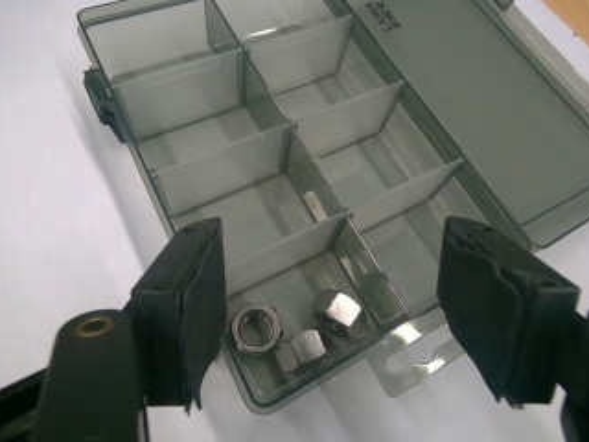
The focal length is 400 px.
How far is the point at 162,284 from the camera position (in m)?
0.07

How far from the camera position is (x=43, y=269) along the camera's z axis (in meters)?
0.18

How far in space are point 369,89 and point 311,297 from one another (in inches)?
5.13

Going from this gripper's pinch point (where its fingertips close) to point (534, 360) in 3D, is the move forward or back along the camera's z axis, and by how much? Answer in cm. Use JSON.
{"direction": "back", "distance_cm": 4.2}

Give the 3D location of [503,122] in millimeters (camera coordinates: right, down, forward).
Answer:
(125, -59, 236)

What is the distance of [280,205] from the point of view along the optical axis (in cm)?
20.4

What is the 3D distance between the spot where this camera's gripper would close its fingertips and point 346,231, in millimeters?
55

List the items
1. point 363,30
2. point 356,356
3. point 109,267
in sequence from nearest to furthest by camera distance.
1. point 356,356
2. point 109,267
3. point 363,30

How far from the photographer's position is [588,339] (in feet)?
0.20

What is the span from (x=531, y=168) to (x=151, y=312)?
22.8 centimetres

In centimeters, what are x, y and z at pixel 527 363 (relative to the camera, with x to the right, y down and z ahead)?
(4.2, 2.5, 7.1)

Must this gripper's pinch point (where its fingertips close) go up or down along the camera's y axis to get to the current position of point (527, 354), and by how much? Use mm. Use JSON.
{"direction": "down", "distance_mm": 17}

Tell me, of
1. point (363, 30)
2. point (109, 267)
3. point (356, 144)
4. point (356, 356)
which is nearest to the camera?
point (356, 356)

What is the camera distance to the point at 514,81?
0.25 m

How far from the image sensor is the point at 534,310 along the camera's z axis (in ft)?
0.22

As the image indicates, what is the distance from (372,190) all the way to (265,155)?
0.209ft

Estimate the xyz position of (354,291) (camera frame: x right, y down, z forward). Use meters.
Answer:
(0.028, 0.033, 0.189)

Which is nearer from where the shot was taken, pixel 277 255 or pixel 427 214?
pixel 277 255

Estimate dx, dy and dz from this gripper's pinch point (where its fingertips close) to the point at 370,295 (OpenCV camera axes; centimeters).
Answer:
(2.3, 2.6, 6.1)

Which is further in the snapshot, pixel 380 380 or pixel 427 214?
pixel 427 214

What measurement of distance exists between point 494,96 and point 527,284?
0.696ft

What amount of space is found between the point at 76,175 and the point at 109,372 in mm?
172

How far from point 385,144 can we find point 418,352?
0.370 feet

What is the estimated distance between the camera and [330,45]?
0.22 meters

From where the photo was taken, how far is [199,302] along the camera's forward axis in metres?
0.08

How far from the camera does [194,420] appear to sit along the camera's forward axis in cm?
16.2

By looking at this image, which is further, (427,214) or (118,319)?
(427,214)
